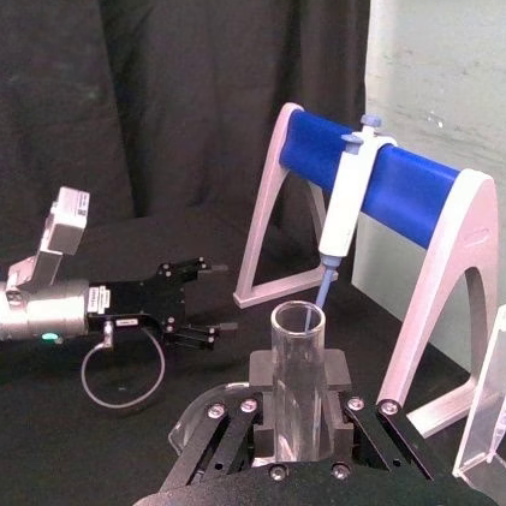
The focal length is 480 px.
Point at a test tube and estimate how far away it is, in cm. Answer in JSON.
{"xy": [298, 343], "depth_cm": 13.3}
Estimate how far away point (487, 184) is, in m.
0.36
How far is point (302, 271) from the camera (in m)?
0.76
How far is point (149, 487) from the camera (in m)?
0.43
